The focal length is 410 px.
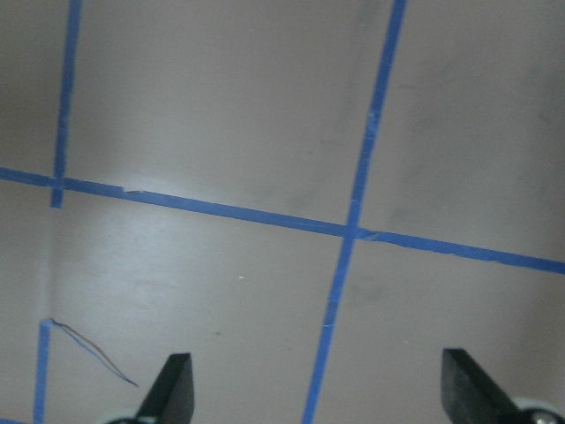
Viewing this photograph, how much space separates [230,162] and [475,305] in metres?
0.24

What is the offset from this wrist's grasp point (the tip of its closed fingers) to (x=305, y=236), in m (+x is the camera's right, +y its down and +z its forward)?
(0.006, -0.037, 0.182)

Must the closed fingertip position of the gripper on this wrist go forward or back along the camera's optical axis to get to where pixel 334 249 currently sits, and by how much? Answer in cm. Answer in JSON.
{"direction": "forward", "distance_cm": 18.3}

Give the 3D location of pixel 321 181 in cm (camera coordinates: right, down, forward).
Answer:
(3.0, -2.5, 33.3)

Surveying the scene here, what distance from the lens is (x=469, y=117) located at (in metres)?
0.32

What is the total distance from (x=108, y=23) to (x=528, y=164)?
1.140ft

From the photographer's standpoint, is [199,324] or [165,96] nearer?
[165,96]

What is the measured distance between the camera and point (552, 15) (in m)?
0.30

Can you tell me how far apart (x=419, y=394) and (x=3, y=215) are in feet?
1.29

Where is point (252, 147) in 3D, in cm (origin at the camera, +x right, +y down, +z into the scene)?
(-2.5, -5.2, 33.0)

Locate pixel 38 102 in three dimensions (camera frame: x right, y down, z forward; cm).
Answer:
(-19.7, -8.8, 32.8)

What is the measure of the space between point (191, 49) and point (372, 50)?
0.14m

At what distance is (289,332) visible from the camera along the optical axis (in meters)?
0.36

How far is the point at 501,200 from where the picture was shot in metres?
0.33

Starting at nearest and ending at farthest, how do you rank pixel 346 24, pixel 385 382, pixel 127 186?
pixel 346 24 → pixel 127 186 → pixel 385 382

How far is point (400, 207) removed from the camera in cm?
33.5

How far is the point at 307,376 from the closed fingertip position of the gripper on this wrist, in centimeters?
22.4

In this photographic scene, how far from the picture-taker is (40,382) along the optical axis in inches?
14.75

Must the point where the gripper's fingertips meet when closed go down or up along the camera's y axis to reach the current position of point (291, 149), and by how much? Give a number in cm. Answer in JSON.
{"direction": "up", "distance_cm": 10.8}

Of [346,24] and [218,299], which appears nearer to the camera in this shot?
[346,24]

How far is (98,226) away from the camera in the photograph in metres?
0.35

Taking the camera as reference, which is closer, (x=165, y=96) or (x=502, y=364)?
(x=165, y=96)

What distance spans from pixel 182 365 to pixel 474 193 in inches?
11.00

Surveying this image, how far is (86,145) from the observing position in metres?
0.33

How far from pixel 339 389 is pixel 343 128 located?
229mm

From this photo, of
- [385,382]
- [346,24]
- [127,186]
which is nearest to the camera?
[346,24]

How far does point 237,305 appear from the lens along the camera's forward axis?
355 mm
